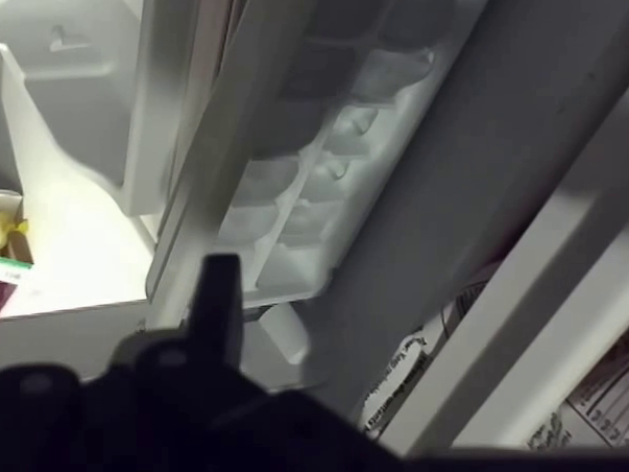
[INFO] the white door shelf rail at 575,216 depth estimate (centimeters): 23
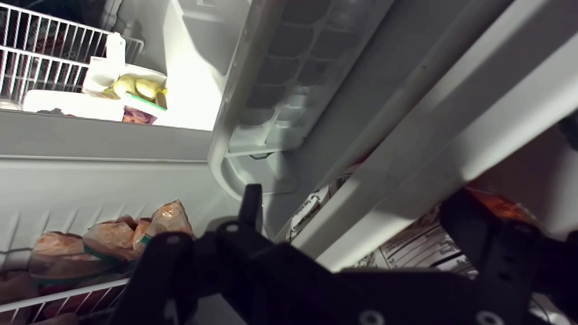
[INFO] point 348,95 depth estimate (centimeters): 43
